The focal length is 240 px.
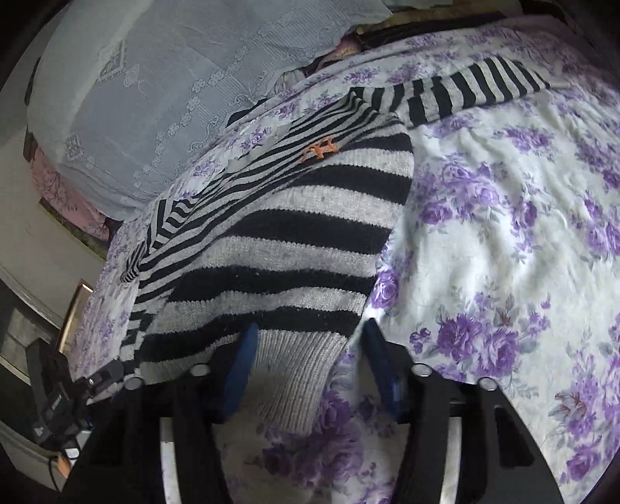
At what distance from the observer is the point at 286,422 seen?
3.70 inches

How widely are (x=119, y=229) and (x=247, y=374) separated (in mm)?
1234

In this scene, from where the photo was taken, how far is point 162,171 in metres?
0.708

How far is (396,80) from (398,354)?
0.318 metres

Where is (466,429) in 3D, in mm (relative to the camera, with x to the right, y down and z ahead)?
(51, 54, 52)

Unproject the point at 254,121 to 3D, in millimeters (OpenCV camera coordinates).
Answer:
(-117, -289, 411)

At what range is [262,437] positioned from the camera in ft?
0.315

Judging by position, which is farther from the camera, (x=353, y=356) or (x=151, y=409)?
(x=353, y=356)

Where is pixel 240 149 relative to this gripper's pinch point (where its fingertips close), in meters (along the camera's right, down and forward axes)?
(-0.133, -0.247, 0.259)

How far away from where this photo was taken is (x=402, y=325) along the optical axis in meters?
0.105

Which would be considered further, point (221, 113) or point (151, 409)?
point (221, 113)

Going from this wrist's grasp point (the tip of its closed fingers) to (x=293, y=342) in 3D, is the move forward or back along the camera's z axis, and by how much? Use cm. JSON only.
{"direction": "back", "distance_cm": 2.0}

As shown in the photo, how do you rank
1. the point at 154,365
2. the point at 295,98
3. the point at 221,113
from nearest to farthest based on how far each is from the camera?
the point at 154,365 → the point at 295,98 → the point at 221,113

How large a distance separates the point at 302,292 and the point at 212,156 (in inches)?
17.98

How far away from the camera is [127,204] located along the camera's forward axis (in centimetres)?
81.5

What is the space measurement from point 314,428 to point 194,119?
0.798 m

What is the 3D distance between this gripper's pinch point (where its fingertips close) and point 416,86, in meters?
0.250

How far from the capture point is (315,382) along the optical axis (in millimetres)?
98

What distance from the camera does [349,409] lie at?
94 millimetres

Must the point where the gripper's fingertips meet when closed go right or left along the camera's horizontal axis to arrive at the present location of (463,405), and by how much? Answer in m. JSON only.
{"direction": "right", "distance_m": 0.049}

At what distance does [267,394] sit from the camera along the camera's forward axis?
0.101m

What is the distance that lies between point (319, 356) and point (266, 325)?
3.1cm

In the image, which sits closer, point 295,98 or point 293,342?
point 293,342

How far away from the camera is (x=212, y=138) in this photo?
0.541 meters

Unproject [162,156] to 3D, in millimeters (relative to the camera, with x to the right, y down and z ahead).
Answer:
(-529, -380, 662)

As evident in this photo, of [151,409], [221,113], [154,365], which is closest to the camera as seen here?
[151,409]

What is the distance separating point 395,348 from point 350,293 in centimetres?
3.7
